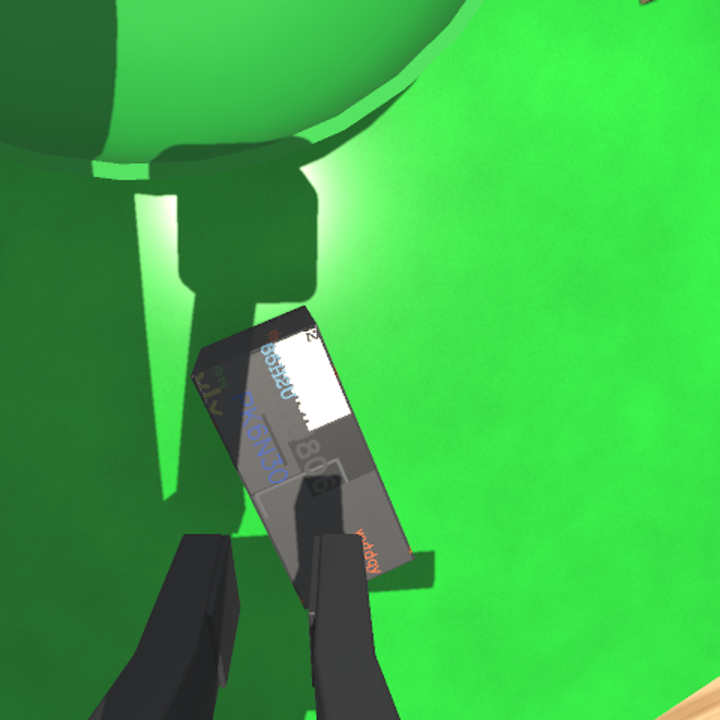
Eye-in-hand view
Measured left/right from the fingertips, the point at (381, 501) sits 2.3 cm to the right.
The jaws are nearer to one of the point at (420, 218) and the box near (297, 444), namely the box near (297, 444).
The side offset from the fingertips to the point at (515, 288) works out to 6.6 cm to the right.
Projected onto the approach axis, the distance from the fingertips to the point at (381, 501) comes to 3.3 cm.
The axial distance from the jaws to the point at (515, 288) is 9.0 cm.
